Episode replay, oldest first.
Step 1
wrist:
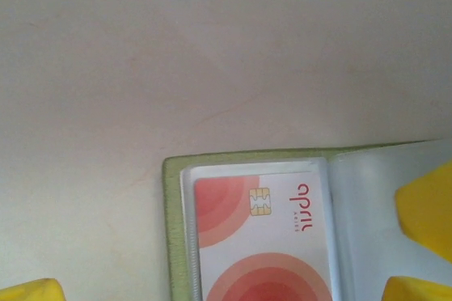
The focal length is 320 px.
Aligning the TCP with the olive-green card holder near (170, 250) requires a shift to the left.
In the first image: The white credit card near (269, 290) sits 49 mm from the gripper's fingertips.
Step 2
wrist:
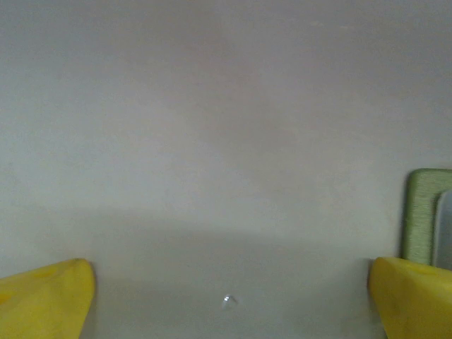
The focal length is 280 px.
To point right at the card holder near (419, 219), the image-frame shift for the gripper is up.
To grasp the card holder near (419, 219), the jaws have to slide right.
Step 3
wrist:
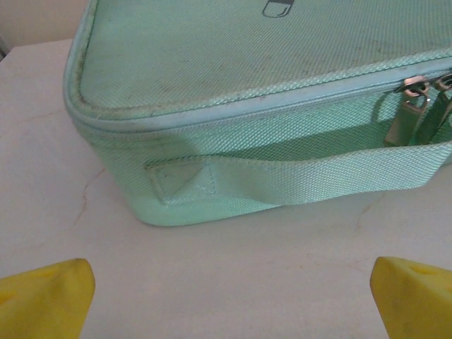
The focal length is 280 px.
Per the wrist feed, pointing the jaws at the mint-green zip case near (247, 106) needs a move up.
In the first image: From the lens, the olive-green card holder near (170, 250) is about 142 mm away.
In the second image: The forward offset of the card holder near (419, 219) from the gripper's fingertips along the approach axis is 7 mm.
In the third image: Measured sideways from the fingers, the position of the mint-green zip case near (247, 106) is 6 mm right.
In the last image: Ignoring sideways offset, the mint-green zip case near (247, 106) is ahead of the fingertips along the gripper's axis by 39 mm.
